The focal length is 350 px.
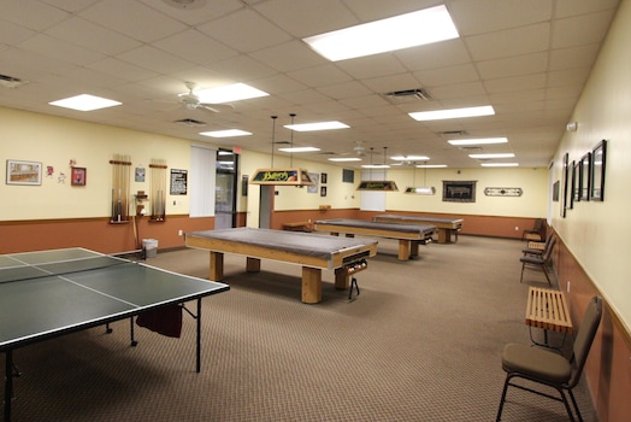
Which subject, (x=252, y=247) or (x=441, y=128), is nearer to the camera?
(x=252, y=247)

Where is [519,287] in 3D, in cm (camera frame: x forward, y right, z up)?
(634, 371, -138)

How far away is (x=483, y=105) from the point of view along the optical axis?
500 cm

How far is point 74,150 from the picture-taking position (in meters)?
6.91

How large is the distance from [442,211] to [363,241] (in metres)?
10.6

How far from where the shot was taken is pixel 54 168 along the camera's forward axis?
6654 mm

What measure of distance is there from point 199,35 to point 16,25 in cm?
153

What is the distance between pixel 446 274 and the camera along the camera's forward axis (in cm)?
728

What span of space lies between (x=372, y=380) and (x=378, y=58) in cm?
298

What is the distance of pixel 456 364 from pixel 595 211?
6.02ft

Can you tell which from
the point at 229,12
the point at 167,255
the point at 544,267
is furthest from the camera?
the point at 167,255

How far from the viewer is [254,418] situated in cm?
248

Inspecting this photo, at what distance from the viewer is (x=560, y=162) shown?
23.0 feet

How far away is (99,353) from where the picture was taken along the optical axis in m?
3.41

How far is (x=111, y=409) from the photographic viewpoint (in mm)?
2560

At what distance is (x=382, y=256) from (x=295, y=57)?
21.7 ft

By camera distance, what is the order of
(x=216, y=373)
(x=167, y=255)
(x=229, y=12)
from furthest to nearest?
(x=167, y=255) → (x=216, y=373) → (x=229, y=12)

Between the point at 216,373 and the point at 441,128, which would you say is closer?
the point at 216,373

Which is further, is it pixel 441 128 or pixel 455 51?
pixel 441 128

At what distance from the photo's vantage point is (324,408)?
262 cm

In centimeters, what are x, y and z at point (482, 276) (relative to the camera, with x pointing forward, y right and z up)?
(713, 341, -133)

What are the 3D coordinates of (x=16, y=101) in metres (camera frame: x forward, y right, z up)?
(5.59, -4.80, 1.75)

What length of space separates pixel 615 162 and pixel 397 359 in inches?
95.1
